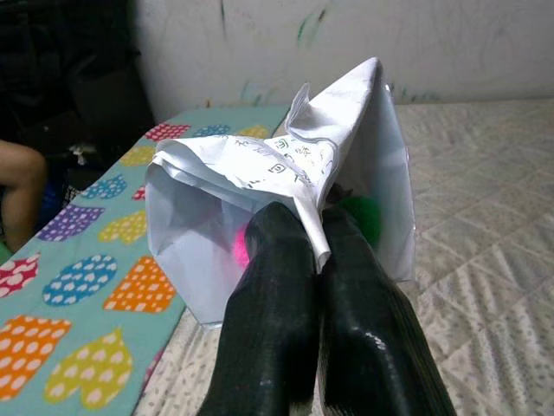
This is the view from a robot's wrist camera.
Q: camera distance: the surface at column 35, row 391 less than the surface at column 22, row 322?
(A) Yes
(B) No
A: (A)
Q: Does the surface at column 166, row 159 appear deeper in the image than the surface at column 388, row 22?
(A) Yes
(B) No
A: (B)
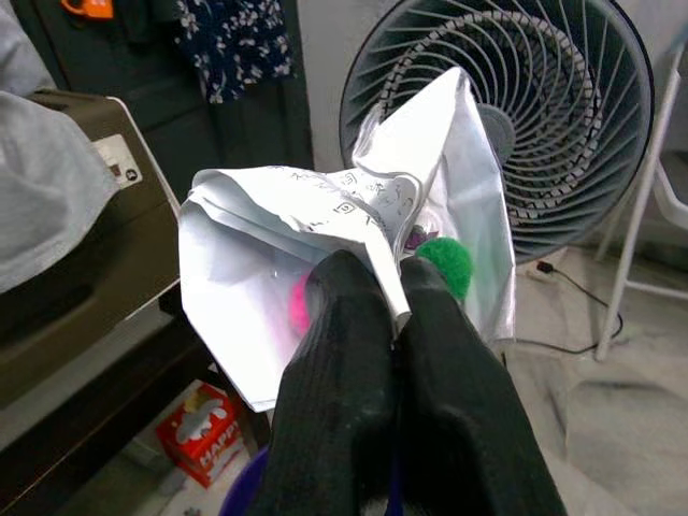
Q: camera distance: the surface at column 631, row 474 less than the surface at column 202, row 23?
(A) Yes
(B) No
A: (A)
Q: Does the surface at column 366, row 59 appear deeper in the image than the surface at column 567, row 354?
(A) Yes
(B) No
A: (B)
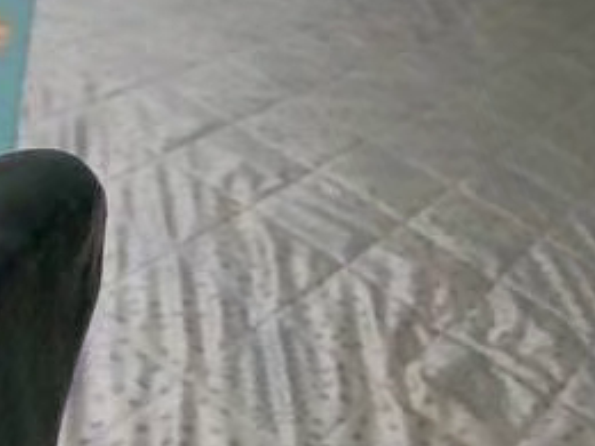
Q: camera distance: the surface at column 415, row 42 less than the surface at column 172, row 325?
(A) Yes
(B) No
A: (B)
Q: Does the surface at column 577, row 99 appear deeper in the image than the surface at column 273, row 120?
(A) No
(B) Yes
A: (B)
